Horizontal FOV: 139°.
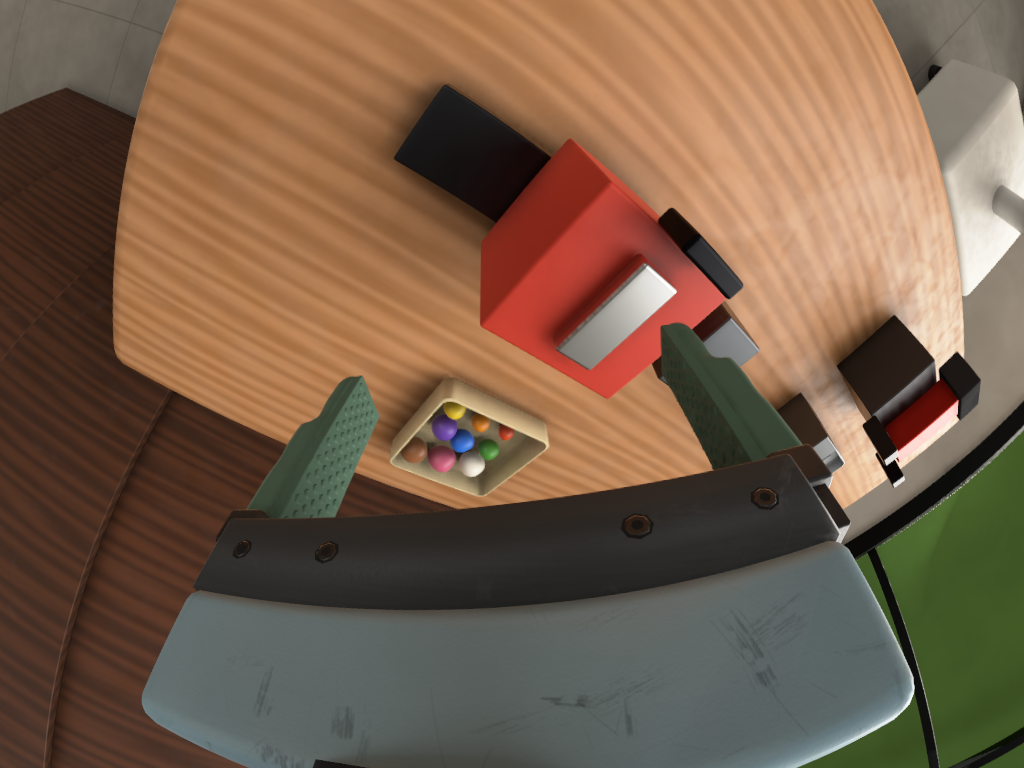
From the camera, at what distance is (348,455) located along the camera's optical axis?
0.133 metres

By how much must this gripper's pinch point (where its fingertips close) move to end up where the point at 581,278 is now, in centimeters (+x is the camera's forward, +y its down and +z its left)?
(2.9, -4.3, -3.1)

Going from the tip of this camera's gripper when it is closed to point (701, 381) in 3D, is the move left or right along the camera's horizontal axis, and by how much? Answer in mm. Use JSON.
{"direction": "right", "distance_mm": 52}

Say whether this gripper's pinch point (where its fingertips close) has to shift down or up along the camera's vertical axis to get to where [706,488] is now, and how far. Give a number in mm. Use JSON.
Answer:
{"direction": "down", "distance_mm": 20}

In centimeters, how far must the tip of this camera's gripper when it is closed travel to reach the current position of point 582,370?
7.7

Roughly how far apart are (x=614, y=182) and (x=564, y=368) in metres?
0.098

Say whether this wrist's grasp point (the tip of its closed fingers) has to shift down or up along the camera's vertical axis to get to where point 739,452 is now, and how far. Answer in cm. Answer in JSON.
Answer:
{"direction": "down", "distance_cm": 1.9}

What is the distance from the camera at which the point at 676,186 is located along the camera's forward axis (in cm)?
25.9

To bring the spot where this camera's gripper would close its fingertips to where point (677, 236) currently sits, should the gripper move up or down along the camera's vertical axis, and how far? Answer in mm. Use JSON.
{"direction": "up", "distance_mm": 52}

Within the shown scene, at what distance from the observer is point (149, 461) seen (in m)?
0.381

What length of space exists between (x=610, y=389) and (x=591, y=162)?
12.1 cm

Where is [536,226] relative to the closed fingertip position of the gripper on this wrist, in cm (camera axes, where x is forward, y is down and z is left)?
(4.0, -7.2, -1.2)

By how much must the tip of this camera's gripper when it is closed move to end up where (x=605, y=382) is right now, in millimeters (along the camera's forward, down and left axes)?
(75, 3, -52)

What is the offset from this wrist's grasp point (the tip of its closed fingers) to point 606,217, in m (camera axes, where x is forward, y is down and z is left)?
(0.009, -0.065, -0.039)

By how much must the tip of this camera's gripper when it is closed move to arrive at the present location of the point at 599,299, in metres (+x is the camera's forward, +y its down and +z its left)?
(0.031, -0.034, -0.040)

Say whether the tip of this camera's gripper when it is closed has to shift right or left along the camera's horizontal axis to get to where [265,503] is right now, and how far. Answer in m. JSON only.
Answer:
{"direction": "left", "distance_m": 0.064}

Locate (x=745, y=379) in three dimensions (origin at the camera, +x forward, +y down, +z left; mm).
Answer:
(103, -1, -64)

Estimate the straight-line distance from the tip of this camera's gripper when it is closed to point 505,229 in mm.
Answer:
116

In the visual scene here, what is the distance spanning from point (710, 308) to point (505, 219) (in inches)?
5.11

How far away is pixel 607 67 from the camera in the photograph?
7.96 inches
